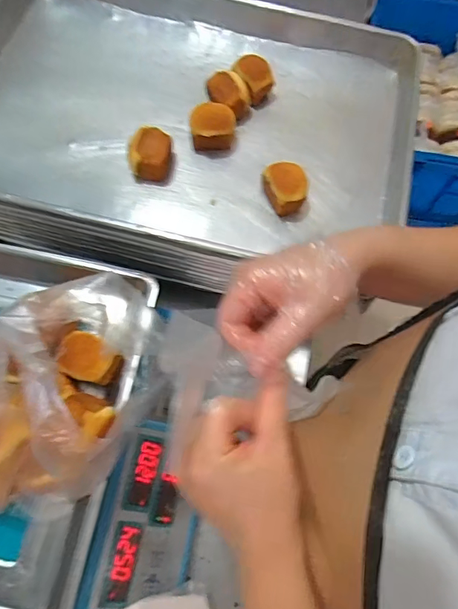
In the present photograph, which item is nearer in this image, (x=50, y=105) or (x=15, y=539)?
(x=15, y=539)

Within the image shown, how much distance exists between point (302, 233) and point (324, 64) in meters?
0.291

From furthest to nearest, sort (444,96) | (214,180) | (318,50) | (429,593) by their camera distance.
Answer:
(444,96), (318,50), (214,180), (429,593)

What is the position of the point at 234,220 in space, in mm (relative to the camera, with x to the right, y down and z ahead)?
(7, -106, 553)

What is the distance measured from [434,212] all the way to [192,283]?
0.917 m

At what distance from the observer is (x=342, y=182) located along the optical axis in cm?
59.5

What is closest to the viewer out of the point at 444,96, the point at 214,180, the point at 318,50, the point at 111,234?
the point at 111,234

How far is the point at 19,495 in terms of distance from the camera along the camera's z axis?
0.408m

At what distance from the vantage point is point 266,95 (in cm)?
61.8

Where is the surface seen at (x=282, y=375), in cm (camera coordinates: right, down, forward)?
(3.7, 4.9, 30.7)

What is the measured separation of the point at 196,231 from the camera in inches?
21.10

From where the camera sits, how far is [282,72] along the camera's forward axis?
64.9cm

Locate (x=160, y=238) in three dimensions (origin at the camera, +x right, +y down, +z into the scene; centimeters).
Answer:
(-7.8, -7.6, 50.3)

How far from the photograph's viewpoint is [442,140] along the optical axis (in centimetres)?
127.6

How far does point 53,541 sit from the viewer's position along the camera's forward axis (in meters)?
0.428

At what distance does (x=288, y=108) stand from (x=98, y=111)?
27.1 cm

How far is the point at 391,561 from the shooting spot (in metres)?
0.204

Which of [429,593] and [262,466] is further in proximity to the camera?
[262,466]

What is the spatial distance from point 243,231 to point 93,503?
13.29 inches

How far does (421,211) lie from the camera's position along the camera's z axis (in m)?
1.231

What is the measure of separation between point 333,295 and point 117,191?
1.208 ft

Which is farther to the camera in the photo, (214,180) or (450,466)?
(214,180)

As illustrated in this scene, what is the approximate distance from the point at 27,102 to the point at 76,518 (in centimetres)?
54.0
